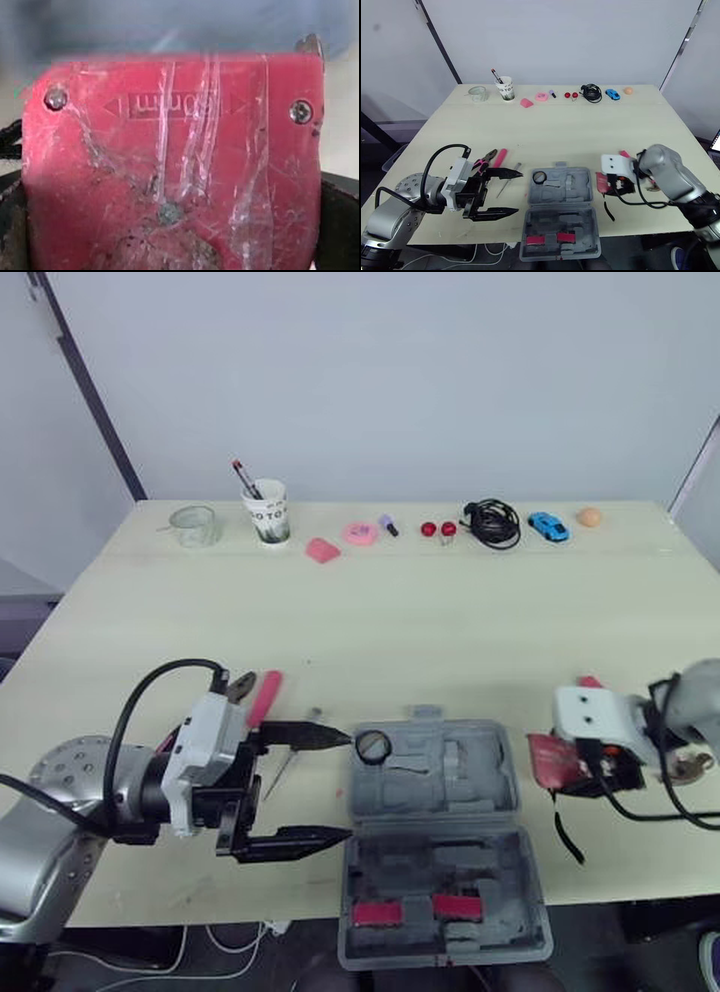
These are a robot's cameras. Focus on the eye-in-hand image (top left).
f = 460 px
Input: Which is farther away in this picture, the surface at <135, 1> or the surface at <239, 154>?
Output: The surface at <135, 1>
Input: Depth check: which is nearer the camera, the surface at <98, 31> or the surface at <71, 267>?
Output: The surface at <71, 267>
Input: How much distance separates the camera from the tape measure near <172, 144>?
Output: 3.3 inches
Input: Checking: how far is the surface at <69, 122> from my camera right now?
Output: 3.3 inches
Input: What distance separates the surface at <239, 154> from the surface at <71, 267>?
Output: 1.5 inches
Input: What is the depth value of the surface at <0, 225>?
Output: 2.8 inches
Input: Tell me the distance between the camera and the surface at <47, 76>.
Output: 3.3 inches
